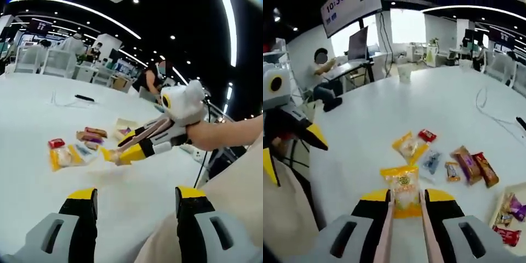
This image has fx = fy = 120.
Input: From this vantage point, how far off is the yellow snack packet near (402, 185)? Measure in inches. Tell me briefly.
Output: The camera is 5.1 inches from the yellow snack packet near (402, 185).
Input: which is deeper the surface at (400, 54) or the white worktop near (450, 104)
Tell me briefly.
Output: The surface at (400, 54) sits farther back.
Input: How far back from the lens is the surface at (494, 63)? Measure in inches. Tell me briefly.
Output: 41.6 inches, roughly.
